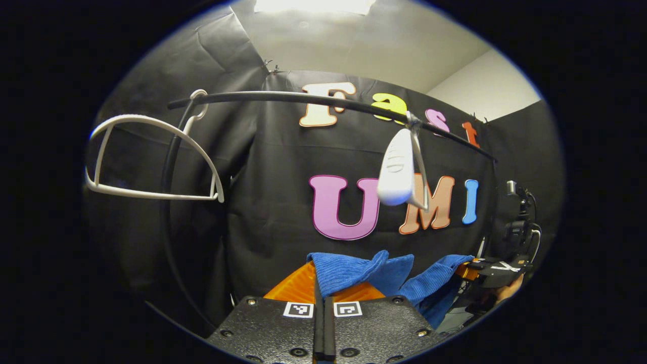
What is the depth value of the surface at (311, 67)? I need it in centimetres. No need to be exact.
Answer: 142 centimetres
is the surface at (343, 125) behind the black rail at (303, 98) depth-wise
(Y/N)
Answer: Y
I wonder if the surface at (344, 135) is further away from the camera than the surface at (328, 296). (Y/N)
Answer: Y
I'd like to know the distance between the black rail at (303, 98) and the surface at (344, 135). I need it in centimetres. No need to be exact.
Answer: 47 centimetres
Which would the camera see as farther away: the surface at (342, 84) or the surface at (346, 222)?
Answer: the surface at (342, 84)
